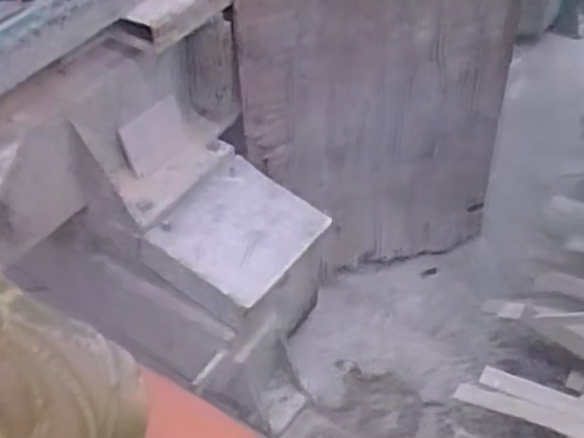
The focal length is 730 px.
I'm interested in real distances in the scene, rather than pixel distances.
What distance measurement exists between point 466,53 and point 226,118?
498 mm

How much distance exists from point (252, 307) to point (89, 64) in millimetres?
467

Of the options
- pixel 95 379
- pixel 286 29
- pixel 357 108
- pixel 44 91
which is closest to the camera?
pixel 95 379

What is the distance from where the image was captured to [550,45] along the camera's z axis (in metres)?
2.37

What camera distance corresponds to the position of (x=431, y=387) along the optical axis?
148.1 centimetres

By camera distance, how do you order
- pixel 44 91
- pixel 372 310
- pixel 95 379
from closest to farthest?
pixel 95 379, pixel 44 91, pixel 372 310

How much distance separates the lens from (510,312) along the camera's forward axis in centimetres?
123.1

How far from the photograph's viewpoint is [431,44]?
55.91 inches

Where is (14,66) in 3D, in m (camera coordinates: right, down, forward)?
(-0.349, -0.191, 0.928)

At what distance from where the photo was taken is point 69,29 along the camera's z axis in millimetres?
950

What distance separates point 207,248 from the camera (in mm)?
1260

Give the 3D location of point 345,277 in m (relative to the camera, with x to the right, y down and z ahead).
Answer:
(0.125, 0.138, 1.708)

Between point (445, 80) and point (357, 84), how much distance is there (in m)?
0.21

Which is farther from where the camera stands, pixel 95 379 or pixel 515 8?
pixel 515 8

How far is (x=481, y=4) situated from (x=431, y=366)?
2.374ft

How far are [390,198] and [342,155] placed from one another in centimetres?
16.0

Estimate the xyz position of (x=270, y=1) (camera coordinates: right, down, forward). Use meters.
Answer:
(-0.037, -0.366, 1.249)

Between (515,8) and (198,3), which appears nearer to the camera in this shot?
(198,3)

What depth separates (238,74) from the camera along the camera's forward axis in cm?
134.2

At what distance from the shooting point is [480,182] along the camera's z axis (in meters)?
1.70

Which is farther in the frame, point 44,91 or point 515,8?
point 515,8

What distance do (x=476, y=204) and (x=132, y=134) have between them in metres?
0.84

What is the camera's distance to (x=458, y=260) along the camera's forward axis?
179.9 centimetres
